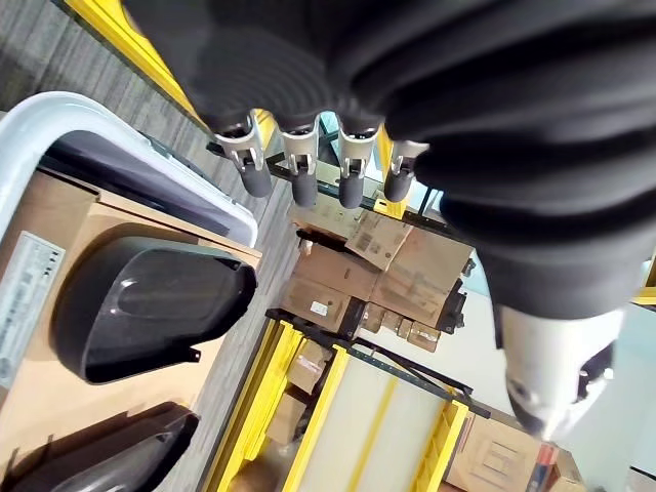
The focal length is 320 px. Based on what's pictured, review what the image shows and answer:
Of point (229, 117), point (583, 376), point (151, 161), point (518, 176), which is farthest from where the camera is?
point (151, 161)

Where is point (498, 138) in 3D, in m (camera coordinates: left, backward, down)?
(-0.027, -0.054, -0.021)

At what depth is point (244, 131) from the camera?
0.390 feet

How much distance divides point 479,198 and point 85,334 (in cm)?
33.6

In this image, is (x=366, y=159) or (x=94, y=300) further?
(x=94, y=300)

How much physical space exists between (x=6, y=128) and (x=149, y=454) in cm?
40.0

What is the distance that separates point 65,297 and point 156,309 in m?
0.100

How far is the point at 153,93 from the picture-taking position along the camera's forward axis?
2.795 ft

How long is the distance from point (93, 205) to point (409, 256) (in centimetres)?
138.7

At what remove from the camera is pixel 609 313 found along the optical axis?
2.48 inches

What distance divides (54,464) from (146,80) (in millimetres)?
862

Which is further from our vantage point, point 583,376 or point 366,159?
point 366,159

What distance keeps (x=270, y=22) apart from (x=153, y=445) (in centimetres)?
51.8

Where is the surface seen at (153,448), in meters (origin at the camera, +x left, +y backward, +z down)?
(0.242, -0.430, 0.245)

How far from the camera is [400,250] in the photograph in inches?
61.89

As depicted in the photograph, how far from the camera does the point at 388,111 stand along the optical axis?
0.066 m

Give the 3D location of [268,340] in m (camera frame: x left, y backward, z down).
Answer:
(0.442, -2.116, 0.503)

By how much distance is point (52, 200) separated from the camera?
28.9 centimetres

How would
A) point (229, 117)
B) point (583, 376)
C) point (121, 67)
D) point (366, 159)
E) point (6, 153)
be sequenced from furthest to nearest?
1. point (121, 67)
2. point (6, 153)
3. point (366, 159)
4. point (229, 117)
5. point (583, 376)

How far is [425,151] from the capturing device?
0.070 metres

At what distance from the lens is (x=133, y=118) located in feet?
2.735

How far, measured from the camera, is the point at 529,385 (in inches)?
3.12

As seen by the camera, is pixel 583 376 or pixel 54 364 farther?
pixel 54 364
